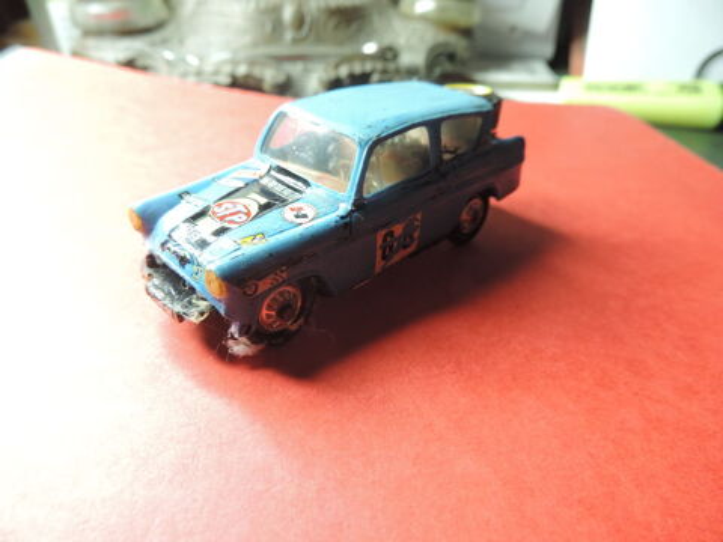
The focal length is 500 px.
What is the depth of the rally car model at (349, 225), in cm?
11.3
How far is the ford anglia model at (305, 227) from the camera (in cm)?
11.3
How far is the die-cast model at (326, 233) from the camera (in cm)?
11.3
